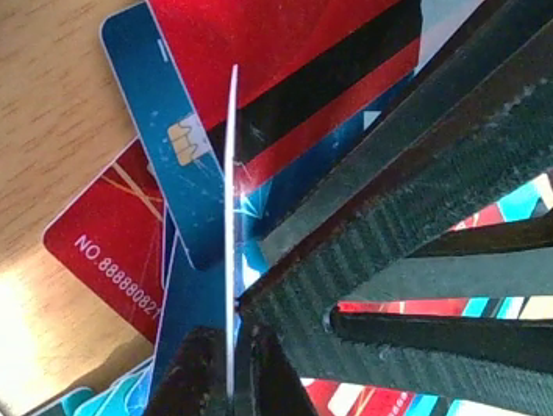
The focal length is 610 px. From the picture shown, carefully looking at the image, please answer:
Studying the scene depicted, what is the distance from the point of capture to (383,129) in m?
0.119

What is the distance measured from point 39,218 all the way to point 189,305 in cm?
3.6

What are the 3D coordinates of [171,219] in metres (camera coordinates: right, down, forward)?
(-0.021, 0.002, 0.119)

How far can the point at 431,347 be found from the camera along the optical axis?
99 mm

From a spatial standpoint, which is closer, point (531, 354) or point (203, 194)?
point (531, 354)

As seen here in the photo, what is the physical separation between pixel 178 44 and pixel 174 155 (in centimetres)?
2.1

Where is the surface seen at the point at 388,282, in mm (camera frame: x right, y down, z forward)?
(23, 15, 130)

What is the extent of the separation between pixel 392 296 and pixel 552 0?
64 mm

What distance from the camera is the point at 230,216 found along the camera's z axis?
4.63 inches

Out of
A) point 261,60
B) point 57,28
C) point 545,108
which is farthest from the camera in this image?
point 261,60

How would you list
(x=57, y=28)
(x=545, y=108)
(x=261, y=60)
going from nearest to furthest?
(x=545, y=108) → (x=57, y=28) → (x=261, y=60)

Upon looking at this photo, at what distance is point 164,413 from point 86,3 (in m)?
0.065

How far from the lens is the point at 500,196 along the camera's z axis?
0.081 m

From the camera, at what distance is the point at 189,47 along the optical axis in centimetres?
10.7

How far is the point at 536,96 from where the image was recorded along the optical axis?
0.240 feet

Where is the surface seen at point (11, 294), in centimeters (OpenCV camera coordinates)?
(-4.6, 1.5, 10.5)

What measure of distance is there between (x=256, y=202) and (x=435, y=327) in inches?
1.68

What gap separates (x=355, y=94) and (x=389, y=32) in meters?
0.017

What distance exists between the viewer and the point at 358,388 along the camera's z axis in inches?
6.58

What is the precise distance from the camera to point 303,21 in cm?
12.0

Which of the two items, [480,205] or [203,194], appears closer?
[480,205]

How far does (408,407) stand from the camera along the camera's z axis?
19.1 cm
